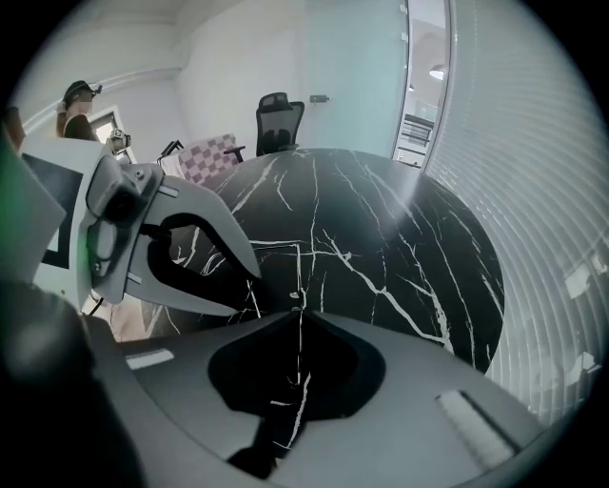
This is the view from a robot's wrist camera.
1. The spot at pixel (320, 145) closer than the spot at pixel (227, 227)? Reply YES or NO.
NO.
2. The black marble table seen at (382, 218) closer than the spot at pixel (236, 184)? Reply YES or NO.
YES.
3. The spot at pixel (365, 144) closer than the spot at pixel (324, 185)? Reply YES or NO.
NO.
4. The spot at pixel (283, 154) closer than the spot at pixel (278, 307)? Reply YES or NO.
NO.
5. how far is the spot at pixel (283, 154) from the black marble table seen at (382, 218) in real life
Use cm. No need to be exact.
About 49 centimetres.
6. How far is the spot at pixel (236, 184) located from the spot at pixel (365, 144)? Use cm. No need to be exact.
About 159 centimetres.
7. Can you estimate how far the spot at pixel (227, 227) is from the spot at pixel (320, 145)? Use cm. No need to be exact.
About 175 centimetres.
8. So how far is the spot at pixel (278, 307) from the spot at pixel (324, 185)? Use cm. No need to be exact.
About 28 centimetres.
